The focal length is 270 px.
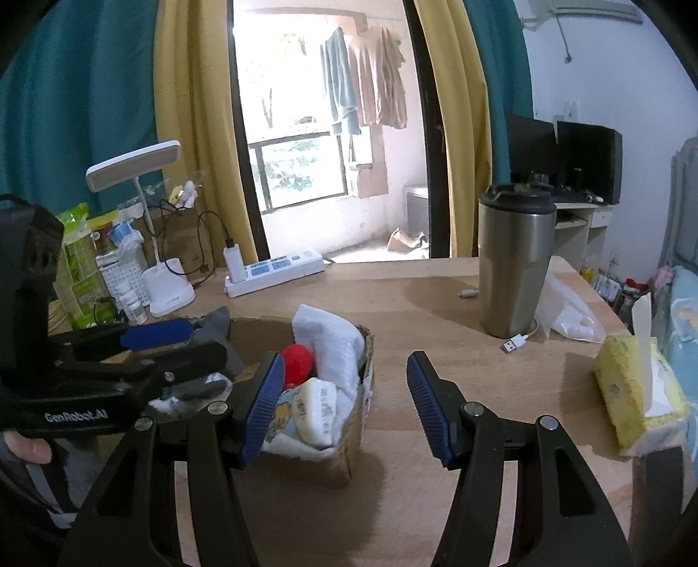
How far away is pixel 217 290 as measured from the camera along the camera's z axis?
494 millimetres

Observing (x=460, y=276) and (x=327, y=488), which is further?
(x=460, y=276)

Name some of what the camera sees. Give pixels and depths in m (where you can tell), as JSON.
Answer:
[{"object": "power strip", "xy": [275, 271], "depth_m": 0.473}, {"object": "tissue pack", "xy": [632, 388]}, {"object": "table", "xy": [414, 305], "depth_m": 0.365}, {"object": "steel tumbler", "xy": [514, 262], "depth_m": 0.227}]

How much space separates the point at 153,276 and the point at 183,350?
1.413ft

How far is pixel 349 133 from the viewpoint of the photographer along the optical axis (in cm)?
139.6

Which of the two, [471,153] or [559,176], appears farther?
[559,176]

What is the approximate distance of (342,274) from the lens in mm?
485

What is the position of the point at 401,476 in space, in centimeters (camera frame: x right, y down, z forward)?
(4.2, 14.5, 16.3)

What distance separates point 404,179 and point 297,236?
3.842 feet

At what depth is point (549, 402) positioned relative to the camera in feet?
0.595

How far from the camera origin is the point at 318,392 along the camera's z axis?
6.59 inches

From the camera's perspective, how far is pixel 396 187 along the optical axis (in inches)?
97.88

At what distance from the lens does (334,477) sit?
0.145 meters

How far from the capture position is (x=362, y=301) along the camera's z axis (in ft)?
1.296

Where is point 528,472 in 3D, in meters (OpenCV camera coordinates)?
(0.054, 0.055, 0.050)

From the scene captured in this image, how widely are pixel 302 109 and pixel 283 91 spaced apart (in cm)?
23.2

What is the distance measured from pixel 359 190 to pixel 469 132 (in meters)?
1.769

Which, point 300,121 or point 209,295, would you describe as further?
point 300,121
